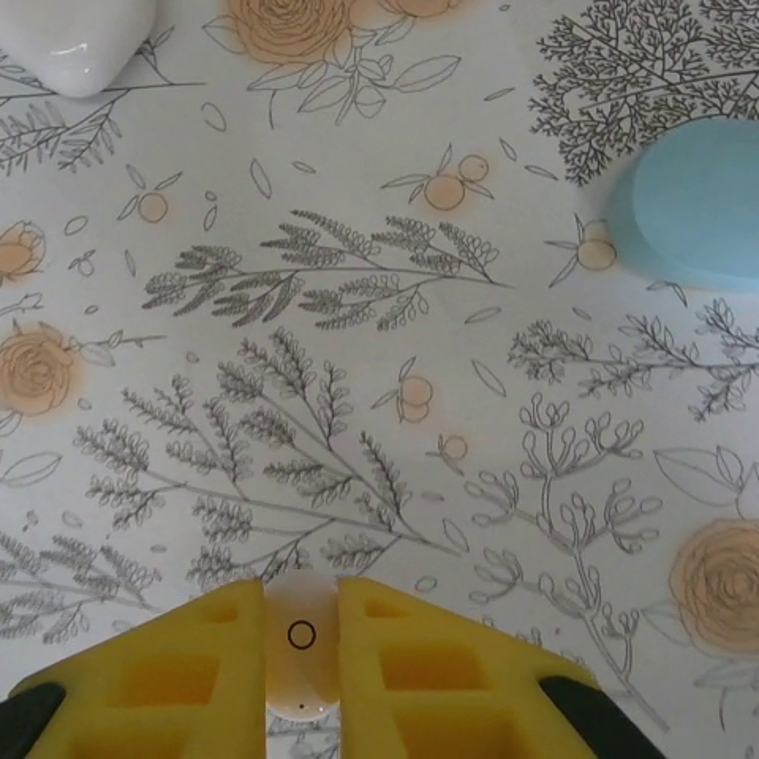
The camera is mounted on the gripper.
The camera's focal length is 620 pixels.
Question: Is 13 inches more than the distance from the fingertips to the blue case at 715,207? Reply YES or NO.
Answer: YES

Question: how far till the fingertips are even with the closed white case at 59,38
Answer: 5.2 inches

Question: in gripper frame, up/down to the tiny white earbud?
Answer: Down by 0.2 inches

Question: Which direction along the image's vertical axis must the gripper shift to point at the closed white case at 59,38?
Answer: Up

Question: Relative to the gripper, how far over to the left or right is the closed white case at 59,38?
Answer: Left by 2.7 inches

Question: what is distance of the tiny white earbud to the camera
Answer: 3.6 inches

